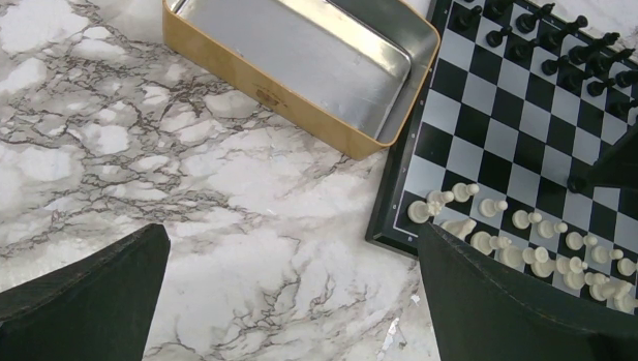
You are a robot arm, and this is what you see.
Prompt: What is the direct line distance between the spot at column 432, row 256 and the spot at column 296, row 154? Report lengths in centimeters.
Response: 23.3 cm.

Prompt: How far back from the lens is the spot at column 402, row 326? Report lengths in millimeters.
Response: 358 mm.

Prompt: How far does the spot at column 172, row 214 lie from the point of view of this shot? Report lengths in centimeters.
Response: 31.8 cm.

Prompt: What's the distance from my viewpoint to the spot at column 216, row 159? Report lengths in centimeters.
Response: 33.5 cm.

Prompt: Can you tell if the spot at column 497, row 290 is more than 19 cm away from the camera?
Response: No.

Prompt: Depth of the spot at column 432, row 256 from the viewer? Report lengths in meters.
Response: 0.133 m.

